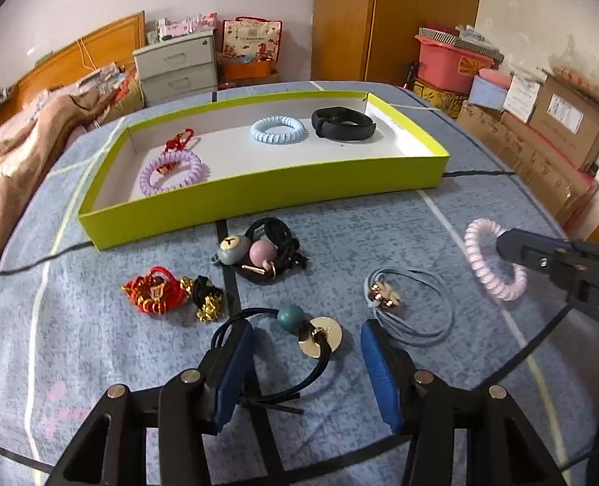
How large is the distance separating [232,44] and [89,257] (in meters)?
1.56

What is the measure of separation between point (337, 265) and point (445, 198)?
4.72 inches

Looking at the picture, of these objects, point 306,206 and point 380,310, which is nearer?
point 380,310

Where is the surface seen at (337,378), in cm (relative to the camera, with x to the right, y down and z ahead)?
(1.7, 6.1, 10.6)

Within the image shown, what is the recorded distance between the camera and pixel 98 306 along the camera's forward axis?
0.401ft

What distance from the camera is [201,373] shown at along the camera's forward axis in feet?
0.24

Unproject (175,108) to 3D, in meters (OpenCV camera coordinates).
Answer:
(-0.178, -0.196, 0.313)

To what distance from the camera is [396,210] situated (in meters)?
0.18

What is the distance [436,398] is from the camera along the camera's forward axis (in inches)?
2.34

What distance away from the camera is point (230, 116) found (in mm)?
249

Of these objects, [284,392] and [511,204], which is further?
[511,204]

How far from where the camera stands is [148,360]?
0.351 ft

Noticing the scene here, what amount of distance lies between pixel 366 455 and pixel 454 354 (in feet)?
0.22

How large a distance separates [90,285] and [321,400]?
0.16m

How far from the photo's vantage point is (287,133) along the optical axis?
0.736ft

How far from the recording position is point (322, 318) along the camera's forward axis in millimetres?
124

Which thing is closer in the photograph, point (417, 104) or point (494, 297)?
point (494, 297)

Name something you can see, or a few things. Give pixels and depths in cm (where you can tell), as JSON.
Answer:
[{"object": "red-gold ornament", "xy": [154, 295], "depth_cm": 11.6}, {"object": "yellow-green tray", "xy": [267, 191], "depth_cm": 15.8}, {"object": "grey-blue flower tie", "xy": [408, 306]}, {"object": "blue coil tie", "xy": [278, 130]}, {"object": "red clip", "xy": [179, 138], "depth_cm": 23.3}, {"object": "pink coil tie", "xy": [487, 263]}]
